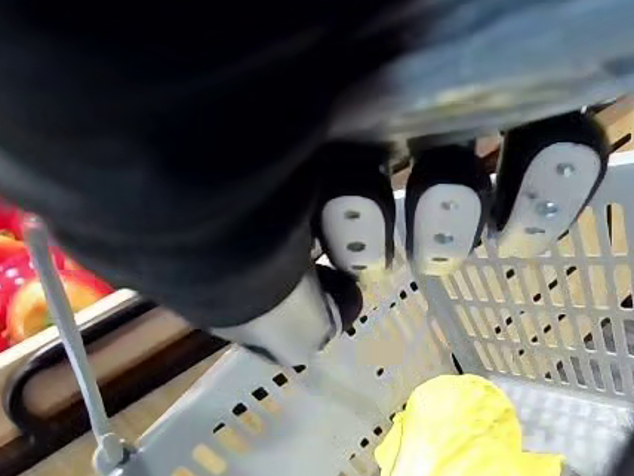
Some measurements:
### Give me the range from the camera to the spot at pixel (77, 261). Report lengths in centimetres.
It's about 7.6 centimetres away.

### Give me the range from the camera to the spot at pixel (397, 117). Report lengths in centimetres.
It's about 6.8 centimetres away.

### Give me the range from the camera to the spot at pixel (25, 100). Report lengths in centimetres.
It's about 4.9 centimetres away.

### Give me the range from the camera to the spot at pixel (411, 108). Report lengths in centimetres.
It's about 6.7 centimetres away.

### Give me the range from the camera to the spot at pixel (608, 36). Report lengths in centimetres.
It's about 5.5 centimetres away.

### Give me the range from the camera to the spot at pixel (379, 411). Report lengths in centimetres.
It's about 29.8 centimetres away.

